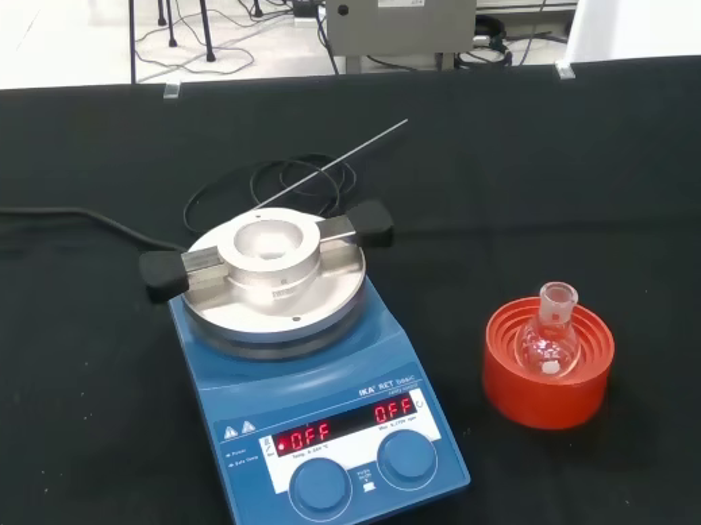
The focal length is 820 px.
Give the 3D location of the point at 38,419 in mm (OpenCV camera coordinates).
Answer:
(-241, 121, 641)

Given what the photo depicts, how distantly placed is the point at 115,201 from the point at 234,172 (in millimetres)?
128

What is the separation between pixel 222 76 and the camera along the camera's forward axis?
265.5 centimetres

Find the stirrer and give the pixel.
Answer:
(322, 409)

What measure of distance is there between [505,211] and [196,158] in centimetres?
34.6

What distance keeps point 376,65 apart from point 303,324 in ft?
6.84

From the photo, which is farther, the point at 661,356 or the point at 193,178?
the point at 193,178

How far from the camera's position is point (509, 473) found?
1.943 ft

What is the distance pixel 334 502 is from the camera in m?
0.53

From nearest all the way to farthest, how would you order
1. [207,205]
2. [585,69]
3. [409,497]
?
[409,497] → [207,205] → [585,69]

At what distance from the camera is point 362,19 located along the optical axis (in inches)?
94.29

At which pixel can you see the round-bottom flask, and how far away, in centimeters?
[547, 342], 61.1 centimeters

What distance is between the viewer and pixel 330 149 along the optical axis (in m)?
0.93

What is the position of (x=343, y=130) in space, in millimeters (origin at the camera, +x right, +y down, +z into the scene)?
(-8, -155, 962)

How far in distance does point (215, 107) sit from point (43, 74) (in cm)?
188.6

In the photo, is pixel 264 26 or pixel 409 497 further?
pixel 264 26

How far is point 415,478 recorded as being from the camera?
54.8 cm

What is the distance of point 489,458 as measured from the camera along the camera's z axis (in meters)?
0.60

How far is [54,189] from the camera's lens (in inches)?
34.68
